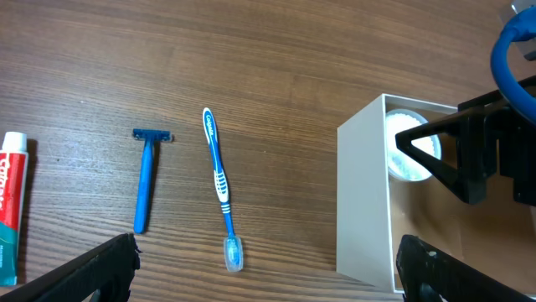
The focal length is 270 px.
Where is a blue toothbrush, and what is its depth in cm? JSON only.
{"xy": [233, 252], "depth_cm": 28.1}
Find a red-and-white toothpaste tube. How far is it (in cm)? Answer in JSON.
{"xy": [13, 154], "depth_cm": 26.4}
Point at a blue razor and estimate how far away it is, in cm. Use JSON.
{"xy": [153, 135], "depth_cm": 30.4}
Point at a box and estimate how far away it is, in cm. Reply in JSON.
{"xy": [475, 223], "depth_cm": 37.7}
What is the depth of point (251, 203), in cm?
31.9
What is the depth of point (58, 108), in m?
0.301
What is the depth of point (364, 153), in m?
0.289
